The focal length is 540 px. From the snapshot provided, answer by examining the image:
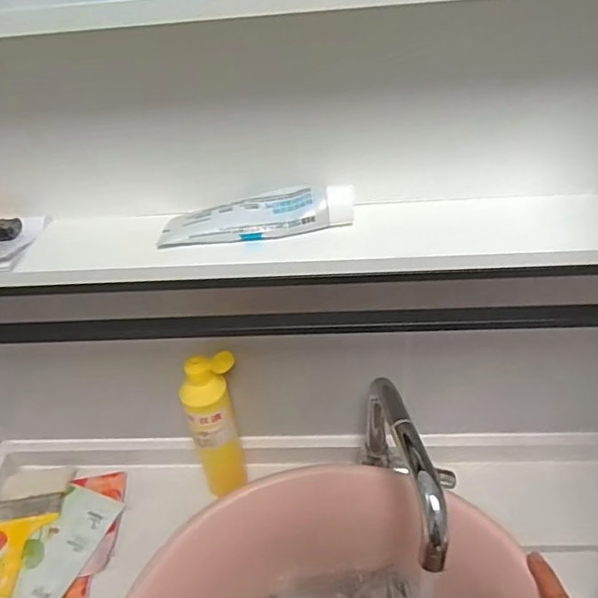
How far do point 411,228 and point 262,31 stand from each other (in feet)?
0.880

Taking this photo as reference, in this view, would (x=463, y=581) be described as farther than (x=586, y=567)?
No

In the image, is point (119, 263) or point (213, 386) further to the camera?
point (213, 386)

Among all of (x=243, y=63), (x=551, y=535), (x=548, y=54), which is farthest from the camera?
(x=551, y=535)

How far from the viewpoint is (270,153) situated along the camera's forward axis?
2.074ft

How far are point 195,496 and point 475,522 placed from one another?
38.7cm

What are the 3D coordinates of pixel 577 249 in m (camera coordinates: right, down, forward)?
(0.212, -0.038, 0.419)

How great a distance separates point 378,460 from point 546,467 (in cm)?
23.9

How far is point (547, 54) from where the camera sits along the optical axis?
464mm

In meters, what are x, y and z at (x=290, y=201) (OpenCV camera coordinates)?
(-0.007, -0.083, 0.460)

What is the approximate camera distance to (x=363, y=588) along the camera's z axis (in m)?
0.655

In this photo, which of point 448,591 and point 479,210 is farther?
point 448,591

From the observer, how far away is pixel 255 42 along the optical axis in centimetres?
56.3

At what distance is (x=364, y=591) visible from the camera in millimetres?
653

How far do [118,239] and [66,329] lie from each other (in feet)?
0.518

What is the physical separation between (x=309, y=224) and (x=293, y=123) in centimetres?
21.2

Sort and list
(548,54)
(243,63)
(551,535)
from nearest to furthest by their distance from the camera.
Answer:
(548,54)
(243,63)
(551,535)

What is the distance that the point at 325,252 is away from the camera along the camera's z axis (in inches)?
18.44

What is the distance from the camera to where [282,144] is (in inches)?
24.62

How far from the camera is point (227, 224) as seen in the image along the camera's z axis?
1.494ft

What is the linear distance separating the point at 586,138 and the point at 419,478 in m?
0.330

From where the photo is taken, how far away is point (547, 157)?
0.513 meters

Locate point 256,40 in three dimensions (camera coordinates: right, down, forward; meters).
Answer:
(-0.044, -0.270, 0.561)
